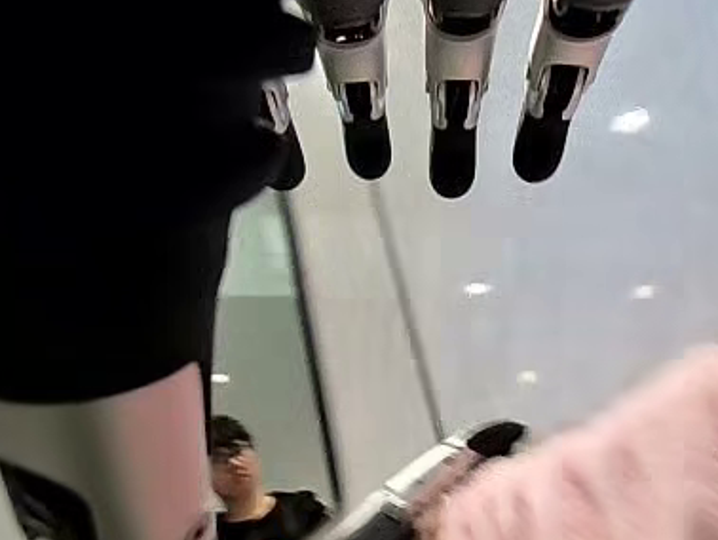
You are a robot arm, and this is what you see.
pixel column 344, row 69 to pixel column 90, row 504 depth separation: 8.5 cm.
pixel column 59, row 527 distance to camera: 9.3 cm.
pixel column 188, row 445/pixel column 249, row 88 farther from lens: Pixel column 188, row 445.
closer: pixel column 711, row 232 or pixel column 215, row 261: Pixel column 215, row 261.
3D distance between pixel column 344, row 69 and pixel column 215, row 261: 10.8 cm.
